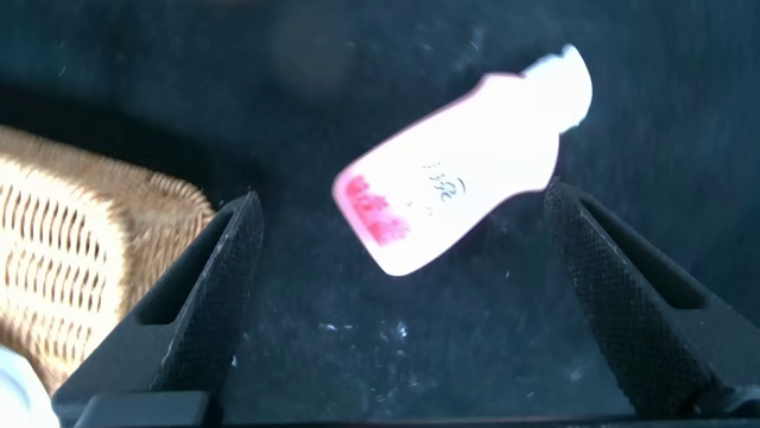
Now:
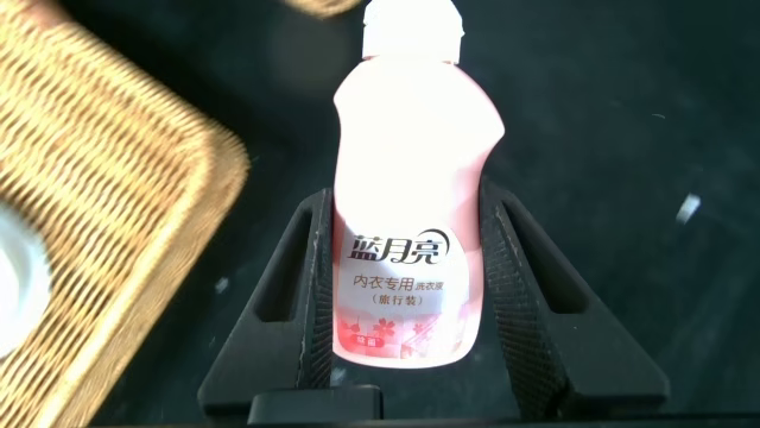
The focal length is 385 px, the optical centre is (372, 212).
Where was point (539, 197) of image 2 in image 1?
[609, 136]
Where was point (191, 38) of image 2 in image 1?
[109, 82]
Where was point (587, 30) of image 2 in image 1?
out of view
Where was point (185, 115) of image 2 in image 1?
[73, 189]
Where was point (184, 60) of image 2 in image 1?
[109, 110]
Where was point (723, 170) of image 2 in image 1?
out of view
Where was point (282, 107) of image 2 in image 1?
[232, 128]
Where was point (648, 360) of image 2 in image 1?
on the gripper
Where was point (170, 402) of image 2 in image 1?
out of view
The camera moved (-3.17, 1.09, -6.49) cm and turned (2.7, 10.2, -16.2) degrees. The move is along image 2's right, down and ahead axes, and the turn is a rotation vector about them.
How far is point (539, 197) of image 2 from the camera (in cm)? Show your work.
Same point in image 1: (609, 136)
Lens distortion: small
Without the rotation = (609, 136) rotated by (-2.7, -10.2, 16.2) degrees = (531, 214)
Disparity in y = 214 − 197 = 17 px
Pixels from centre = 214 − 212 = 2 px
Depth = (focal length × move down − pixels from centre × move ahead) / disparity = (385 × 1.09 − 2 × (-6.49)) / 17 = (419.65 − (-12.98)) / 17 = 432.63 / 17 = 25.4 cm
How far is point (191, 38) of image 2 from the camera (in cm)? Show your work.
Same point in image 1: (109, 82)
Lens distortion: small
Without the rotation = (109, 82) rotated by (-2.7, -10.2, 16.2) degrees = (55, -2)
Disparity in x = 55 − 191 = -136 px
Pixels from centre = 55 − 372 = -317 px
Depth = (focal length × move right − pixels from centre × move ahead) / disparity = (385 × (-3.17) − (-317) × (-6.49)) / (-136) = (-1220.45 − 2057.33) / (-136) = -3277.78 / (-136) = 24.1 cm
